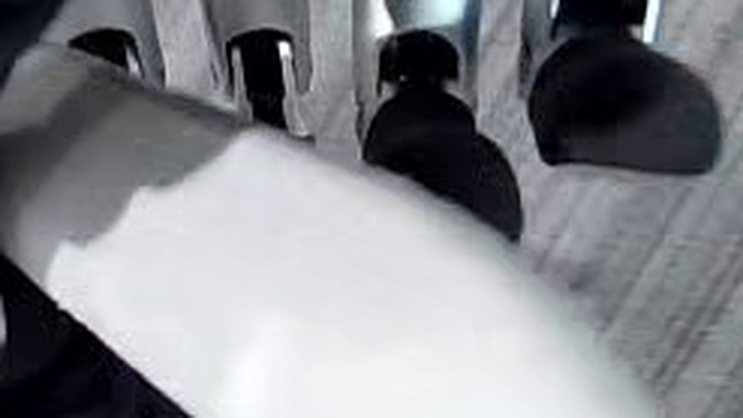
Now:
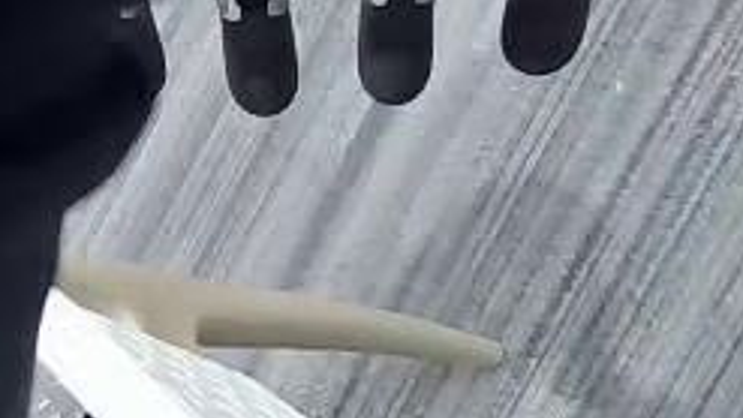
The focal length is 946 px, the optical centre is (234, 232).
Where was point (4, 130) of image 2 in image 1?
on the gripper
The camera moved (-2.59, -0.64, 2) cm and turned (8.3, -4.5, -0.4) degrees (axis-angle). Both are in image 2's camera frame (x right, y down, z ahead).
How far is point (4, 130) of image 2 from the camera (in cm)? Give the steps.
Same point in image 1: it moves with the camera, so can't triangulate
Estimated depth ≈ 6.4 cm
